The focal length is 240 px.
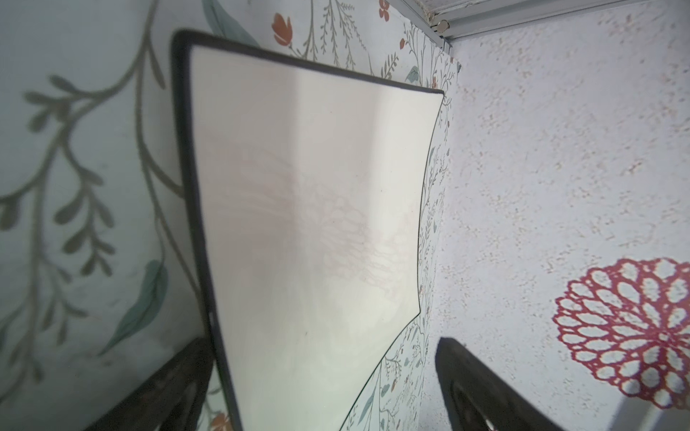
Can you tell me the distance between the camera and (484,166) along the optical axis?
41.0cm

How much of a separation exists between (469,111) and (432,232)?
0.626 feet

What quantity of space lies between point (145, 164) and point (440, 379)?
0.410ft

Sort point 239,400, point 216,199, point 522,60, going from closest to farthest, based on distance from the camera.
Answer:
point 216,199 < point 239,400 < point 522,60

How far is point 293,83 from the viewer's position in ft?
0.362

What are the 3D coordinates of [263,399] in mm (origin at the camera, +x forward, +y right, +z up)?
(127, -44, -92)

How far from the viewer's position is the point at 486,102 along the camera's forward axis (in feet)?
1.264

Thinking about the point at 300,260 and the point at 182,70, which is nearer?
the point at 182,70

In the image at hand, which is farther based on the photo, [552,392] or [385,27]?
[552,392]

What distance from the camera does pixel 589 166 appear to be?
0.348 m

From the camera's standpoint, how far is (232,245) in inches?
3.81

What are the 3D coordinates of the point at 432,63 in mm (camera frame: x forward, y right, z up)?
(262, 90, 150)

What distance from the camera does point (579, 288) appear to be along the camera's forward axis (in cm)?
39.0

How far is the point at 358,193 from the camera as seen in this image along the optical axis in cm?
17.2

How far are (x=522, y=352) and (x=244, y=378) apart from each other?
1.708ft

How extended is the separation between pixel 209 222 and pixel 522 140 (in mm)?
434

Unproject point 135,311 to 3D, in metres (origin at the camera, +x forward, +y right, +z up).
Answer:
(0.072, -0.067, -0.029)

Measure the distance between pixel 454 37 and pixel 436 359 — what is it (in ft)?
1.387

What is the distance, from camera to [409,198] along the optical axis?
258mm

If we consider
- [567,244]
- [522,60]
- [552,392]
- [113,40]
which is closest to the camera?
[113,40]

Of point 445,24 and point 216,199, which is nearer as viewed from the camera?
point 216,199

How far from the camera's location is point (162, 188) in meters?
0.073

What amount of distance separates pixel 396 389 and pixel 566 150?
0.387 metres
